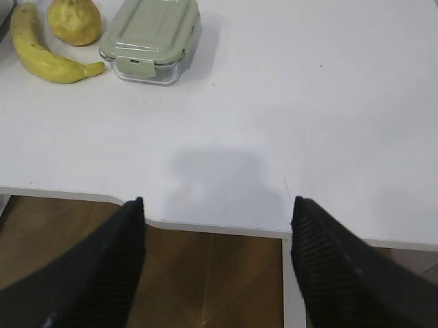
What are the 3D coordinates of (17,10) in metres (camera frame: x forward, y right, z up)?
(0.472, -0.283, 0.198)

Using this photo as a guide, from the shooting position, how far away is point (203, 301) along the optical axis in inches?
44.60

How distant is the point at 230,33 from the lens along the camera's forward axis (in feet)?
1.666

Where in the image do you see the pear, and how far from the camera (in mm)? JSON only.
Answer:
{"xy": [73, 21], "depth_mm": 441}

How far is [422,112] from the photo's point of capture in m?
0.421

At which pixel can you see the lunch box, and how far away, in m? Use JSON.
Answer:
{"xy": [151, 38], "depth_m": 0.402}

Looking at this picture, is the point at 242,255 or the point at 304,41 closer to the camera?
the point at 304,41

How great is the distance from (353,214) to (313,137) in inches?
3.92

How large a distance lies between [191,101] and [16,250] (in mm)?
1100

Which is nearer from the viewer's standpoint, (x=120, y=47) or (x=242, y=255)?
(x=120, y=47)

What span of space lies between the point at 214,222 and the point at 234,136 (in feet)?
0.360

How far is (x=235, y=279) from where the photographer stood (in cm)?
117.4

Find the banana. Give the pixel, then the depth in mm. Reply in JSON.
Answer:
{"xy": [44, 51], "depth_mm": 422}

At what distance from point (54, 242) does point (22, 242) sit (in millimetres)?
111

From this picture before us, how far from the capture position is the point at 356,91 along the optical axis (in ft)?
1.447

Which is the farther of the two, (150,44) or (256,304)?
(256,304)

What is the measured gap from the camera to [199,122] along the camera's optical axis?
1.326ft

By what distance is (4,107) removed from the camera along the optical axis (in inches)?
16.19

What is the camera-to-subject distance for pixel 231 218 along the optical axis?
13.13 inches

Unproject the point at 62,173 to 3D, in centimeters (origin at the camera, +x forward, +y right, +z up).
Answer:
(36.0, -16.8, -2.3)
